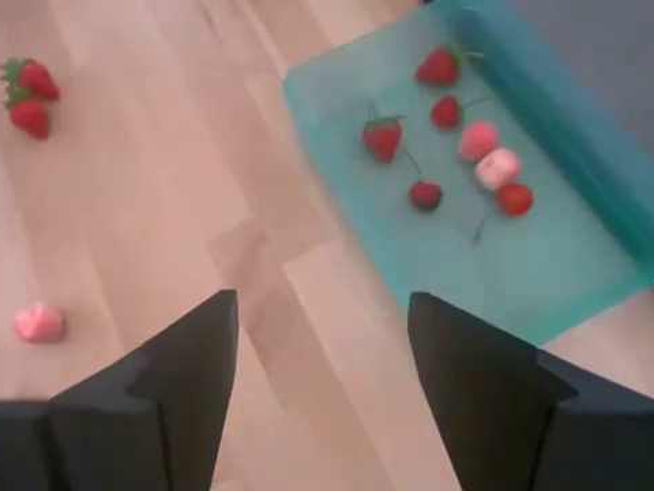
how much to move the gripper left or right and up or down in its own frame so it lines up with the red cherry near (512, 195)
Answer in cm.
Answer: 16.4 cm to the right, 3.0 cm down
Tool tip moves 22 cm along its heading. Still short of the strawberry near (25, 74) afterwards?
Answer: yes
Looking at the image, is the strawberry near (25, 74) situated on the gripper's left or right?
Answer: left
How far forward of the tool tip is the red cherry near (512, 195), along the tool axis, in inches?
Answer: approximately 9.3 in
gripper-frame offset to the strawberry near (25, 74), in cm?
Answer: 25.7 cm to the left, 5.9 cm up, 34.7 cm forward
